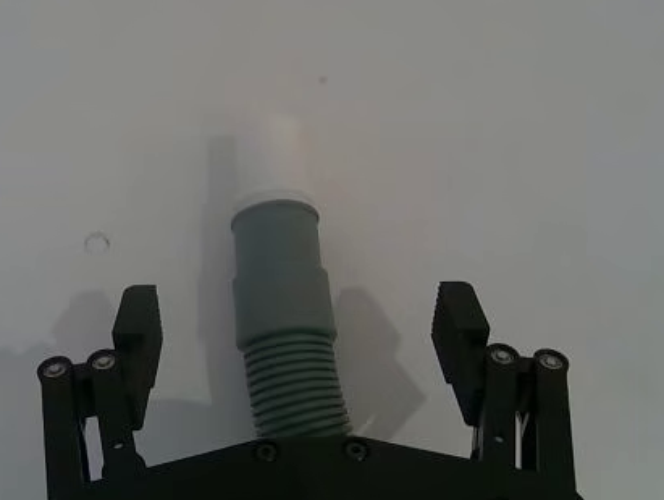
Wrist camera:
Which is further off, the surface at 606,94 or the surface at 600,329? Answer: Probably the surface at 606,94.
Which is nearer to the camera, would you say: the surface at 592,110 or the surface at 563,473? Answer: Looks like the surface at 563,473.
Would you say the surface at 380,194 lies more than 9 cm from where the camera is? (Y/N) Answer: Y.
Camera distance of the surface at 33,319? Answer: 18.1 cm from the camera.
Give the 3D distance separating the surface at 33,319 and the surface at 592,110. Answer: I get 19.3 cm.
What is the direct line distance between the surface at 634,243 and the surface at 606,94? Answer: My estimate is 5.4 cm.
